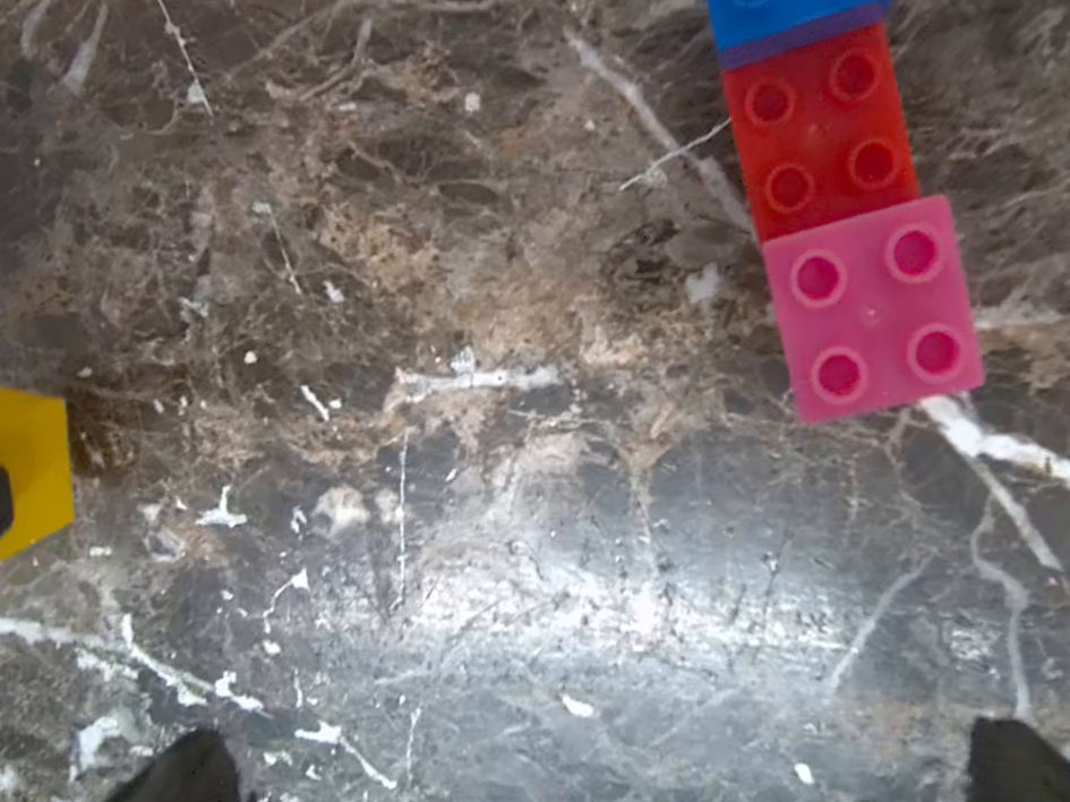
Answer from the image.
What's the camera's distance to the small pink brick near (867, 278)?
I'd estimate 13.4 cm.
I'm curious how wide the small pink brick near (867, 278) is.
Best guess: 3.1 cm.
